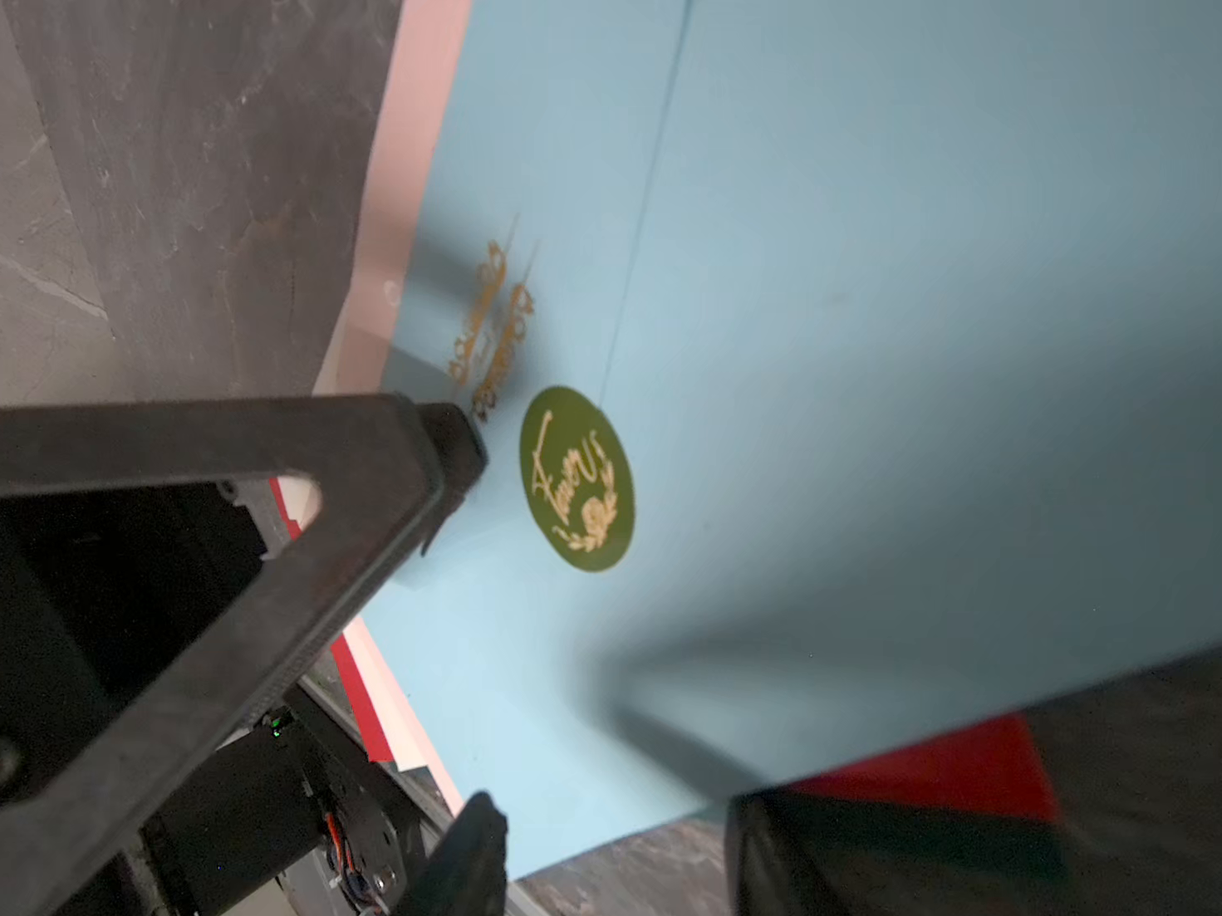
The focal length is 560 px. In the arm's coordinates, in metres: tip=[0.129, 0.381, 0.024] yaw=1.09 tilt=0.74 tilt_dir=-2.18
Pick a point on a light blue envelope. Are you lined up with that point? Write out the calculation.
Light blue envelope: pixel (989, 288)
Spot straight below the gripper: (674, 771)
Offset right in the image ≈ 0.035 m
Offset up in the image ≈ 0.080 m
Image right, in the arm's axes = (cos(yaw), sin(yaw)) = (cos(1.09), sin(1.09)) = (0.462, 0.887)
Image up, in the arm's axes = (-sin(yaw), cos(yaw)) = (-0.887, 0.462)
Move = offset right · image right + offset up · image up = 0.035 · (0.462, 0.887) + 0.080 · (-0.887, 0.462) = (-0.055, 0.068) m
Goal = tip + move = (0.129, 0.381) + (-0.055, 0.068) = (0.074, 0.449) m
Distance to move = √((-0.055)² + 0.068²) = 0.087 m
Lined up (within 0.02 m)? 0.087 ≥ 0.02, so no
